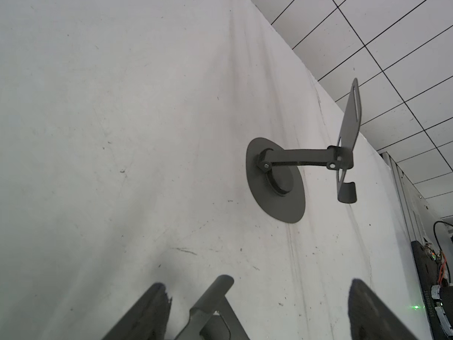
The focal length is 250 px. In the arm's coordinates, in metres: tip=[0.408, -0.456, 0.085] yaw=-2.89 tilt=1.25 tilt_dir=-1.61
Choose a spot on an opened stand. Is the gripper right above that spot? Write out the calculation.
Opened stand: at (280, 180)
Going straight down, the gripper lands at: (187, 307)
Offset right in the picture ≈ 0.089 m
Offset up in the picture ≈ 0.108 m
Picture right, in the arm's axes = (cos(yaw), sin(yaw)) = (cos(-2.89), sin(-2.89)) = (-0.969, -0.249)
Picture up, in the arm's axes = (-sin(yaw), cos(yaw)) = (0.249, -0.969)
Move = offset right × picture right + offset up × picture up = 0.089 × (-0.969, -0.249) + 0.108 × (0.249, -0.969) = (-0.059, -0.127) m
New position = tip + move = (0.408, -0.456) + (-0.059, -0.127) = (0.349, -0.583) m
Distance to move = √((-0.059)² + (-0.127)²) = 0.140 m
Lined up (within 0.02 m)? 0.140 ≥ 0.02, so no
